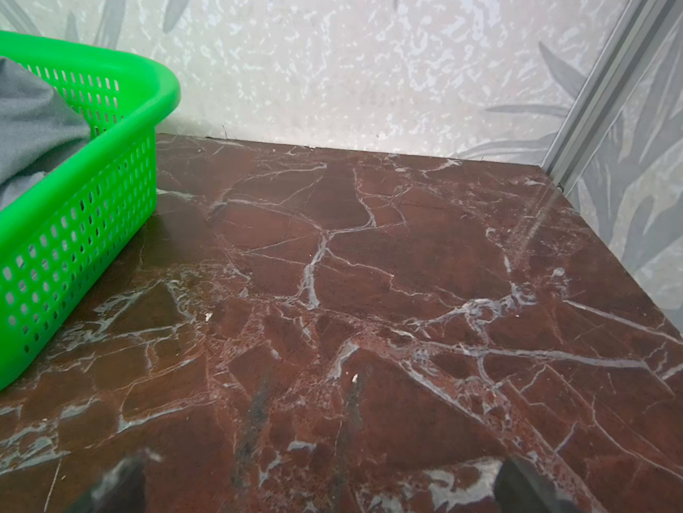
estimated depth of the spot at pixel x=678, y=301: 34 cm
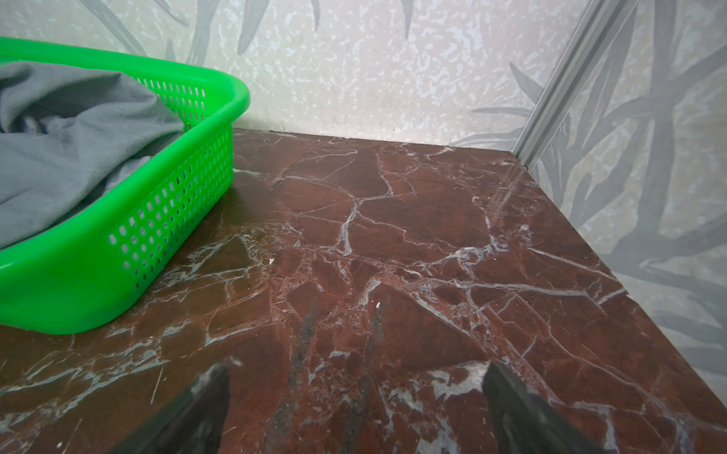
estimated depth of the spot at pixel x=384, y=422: 16 cm
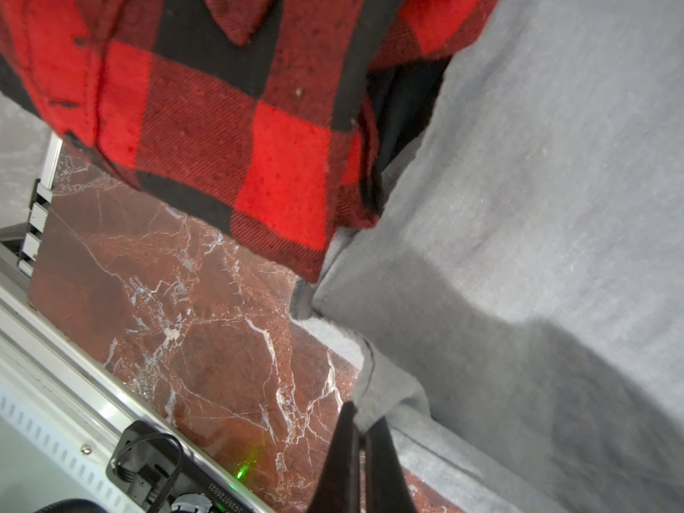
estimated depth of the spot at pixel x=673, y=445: 13 cm
